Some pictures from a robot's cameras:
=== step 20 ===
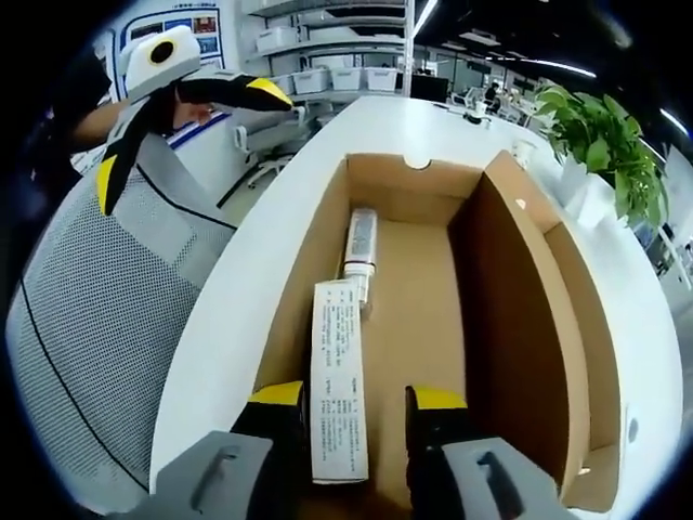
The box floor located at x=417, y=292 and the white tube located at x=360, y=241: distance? approx. 2.9 inches
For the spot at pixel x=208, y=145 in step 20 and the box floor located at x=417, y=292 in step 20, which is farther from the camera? the spot at pixel x=208, y=145 in step 20
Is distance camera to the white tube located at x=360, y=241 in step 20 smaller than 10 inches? yep
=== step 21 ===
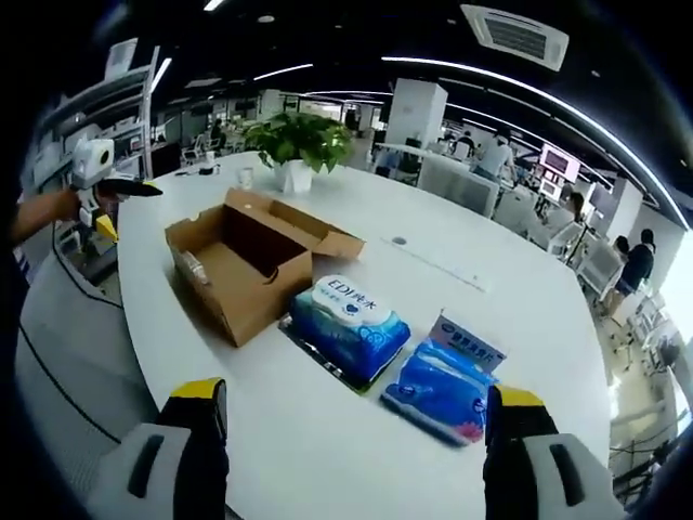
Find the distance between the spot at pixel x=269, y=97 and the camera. approx. 181.3 inches
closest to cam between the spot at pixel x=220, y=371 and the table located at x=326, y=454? the table located at x=326, y=454
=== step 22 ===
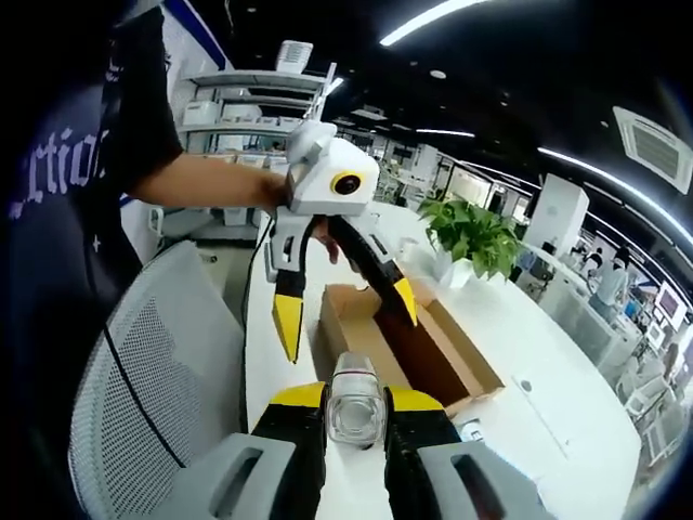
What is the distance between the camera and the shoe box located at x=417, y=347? approx. 15.7 inches
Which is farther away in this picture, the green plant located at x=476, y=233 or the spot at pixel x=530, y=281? the spot at pixel x=530, y=281
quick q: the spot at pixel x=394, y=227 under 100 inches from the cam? yep
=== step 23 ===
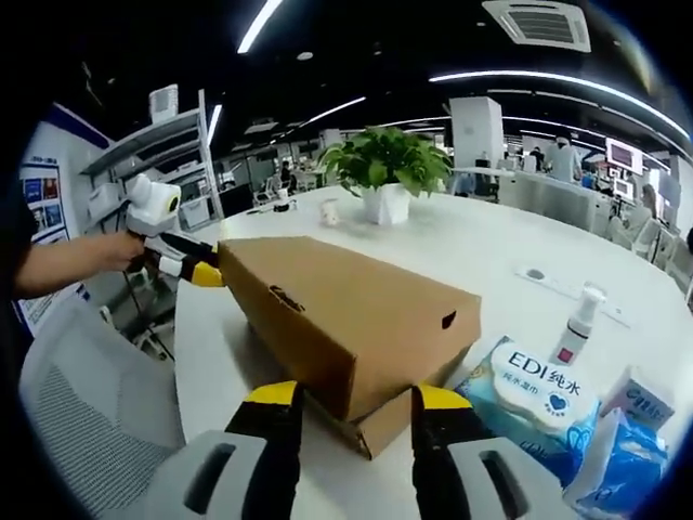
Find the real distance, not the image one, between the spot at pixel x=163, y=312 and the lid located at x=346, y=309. approx. 97.2 inches
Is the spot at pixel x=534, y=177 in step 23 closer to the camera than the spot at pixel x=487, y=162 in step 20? nope
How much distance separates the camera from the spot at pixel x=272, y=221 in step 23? approx. 36.7 inches
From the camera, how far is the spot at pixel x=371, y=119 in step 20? approx. 24.0 inches
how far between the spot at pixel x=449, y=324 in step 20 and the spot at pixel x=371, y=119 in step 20 approx. 27.5 inches
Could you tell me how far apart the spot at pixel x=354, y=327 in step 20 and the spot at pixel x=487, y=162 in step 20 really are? approx. 21.0 inches
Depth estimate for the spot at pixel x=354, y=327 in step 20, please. approx. 4.9 inches
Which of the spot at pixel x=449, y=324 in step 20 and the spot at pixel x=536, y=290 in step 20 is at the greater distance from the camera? the spot at pixel x=449, y=324 in step 20
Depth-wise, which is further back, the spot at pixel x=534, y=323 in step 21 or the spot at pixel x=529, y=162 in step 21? the spot at pixel x=529, y=162 in step 21
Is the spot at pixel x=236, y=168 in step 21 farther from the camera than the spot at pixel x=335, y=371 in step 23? yep
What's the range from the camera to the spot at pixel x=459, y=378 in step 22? approx. 11.9 inches
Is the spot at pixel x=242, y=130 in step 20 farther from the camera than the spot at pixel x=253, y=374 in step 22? yep
